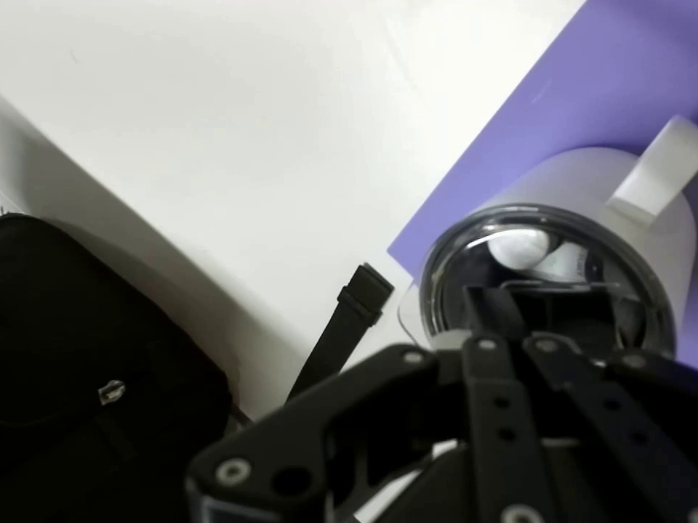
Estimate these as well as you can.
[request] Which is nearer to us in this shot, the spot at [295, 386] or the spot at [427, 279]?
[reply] the spot at [427, 279]
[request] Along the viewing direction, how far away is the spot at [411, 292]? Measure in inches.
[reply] 12.8 inches
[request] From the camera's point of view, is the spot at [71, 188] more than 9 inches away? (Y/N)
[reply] Y
